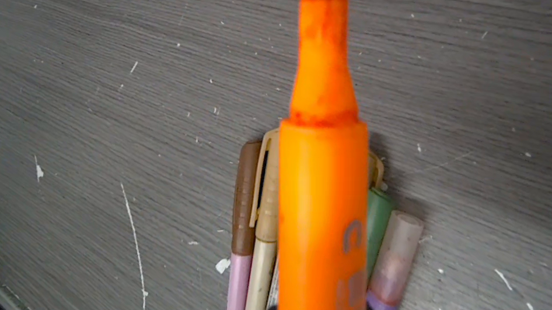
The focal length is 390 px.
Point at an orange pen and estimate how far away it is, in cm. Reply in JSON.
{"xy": [322, 207], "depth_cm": 6.3}
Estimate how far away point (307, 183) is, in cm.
6.3
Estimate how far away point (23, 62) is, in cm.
33.0
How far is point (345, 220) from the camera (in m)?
0.064
